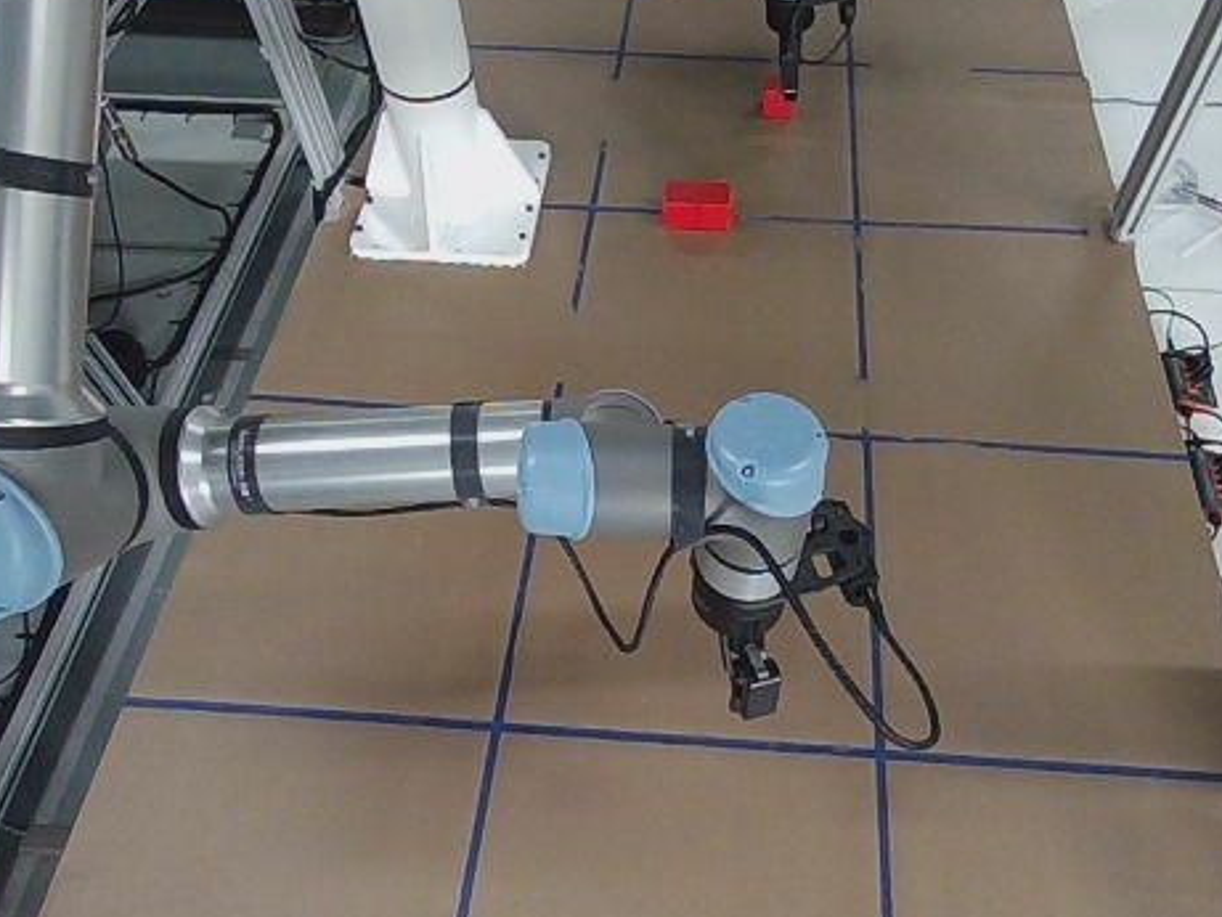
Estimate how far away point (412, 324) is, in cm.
134.9
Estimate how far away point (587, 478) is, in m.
0.602
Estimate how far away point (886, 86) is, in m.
1.663
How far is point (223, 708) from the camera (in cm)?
103.6
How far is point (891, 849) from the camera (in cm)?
95.5
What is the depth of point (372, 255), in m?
1.417
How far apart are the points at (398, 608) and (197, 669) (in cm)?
21.8
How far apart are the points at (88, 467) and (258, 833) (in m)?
0.506
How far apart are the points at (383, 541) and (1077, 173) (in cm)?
117.4
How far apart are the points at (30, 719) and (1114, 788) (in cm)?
180.6
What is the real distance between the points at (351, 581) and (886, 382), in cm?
71.2
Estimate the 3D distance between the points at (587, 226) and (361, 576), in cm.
62.7
